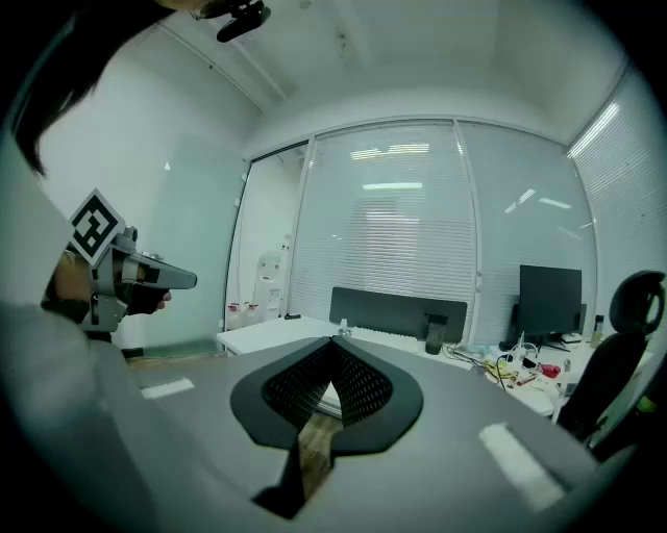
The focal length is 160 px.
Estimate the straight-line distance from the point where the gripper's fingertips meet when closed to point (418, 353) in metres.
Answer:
0.724

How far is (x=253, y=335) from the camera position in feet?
2.123

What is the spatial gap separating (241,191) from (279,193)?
0.871 m

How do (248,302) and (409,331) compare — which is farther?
(248,302)

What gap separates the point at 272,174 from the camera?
2.185 m

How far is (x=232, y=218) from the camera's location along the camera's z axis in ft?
4.905

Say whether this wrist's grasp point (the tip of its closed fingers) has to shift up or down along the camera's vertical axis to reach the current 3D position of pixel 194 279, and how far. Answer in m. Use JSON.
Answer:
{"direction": "up", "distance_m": 0.026}

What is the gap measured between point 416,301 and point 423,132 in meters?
1.194

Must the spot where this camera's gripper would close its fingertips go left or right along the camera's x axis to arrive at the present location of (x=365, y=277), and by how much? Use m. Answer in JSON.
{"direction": "right", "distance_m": 0.193}

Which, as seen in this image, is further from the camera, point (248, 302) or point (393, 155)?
point (248, 302)

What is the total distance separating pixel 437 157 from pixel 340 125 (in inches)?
33.59

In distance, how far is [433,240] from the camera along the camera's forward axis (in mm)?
802

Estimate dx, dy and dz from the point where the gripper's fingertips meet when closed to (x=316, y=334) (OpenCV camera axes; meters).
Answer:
(-0.088, 0.339, 0.668)

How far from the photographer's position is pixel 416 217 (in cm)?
85.4

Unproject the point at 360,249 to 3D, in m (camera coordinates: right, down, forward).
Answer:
(0.160, -0.068, 0.967)

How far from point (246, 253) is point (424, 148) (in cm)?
220.0

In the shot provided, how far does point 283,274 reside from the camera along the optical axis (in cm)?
218.5

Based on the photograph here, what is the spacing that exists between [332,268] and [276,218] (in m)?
1.744

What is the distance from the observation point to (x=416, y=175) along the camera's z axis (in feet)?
2.879

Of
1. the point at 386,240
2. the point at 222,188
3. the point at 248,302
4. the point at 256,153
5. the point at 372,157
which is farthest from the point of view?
the point at 248,302

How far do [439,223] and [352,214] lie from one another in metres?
0.537

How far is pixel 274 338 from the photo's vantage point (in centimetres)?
65.9

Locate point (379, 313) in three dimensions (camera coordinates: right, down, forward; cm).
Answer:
(25.6, 30.3, 84.0)

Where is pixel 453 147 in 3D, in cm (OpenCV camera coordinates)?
(82.6, -78.2, 78.6)

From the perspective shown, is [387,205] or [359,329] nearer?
[359,329]

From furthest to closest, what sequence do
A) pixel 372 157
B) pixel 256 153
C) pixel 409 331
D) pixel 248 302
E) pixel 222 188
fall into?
1. pixel 248 302
2. pixel 256 153
3. pixel 222 188
4. pixel 372 157
5. pixel 409 331

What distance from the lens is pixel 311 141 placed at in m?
1.229
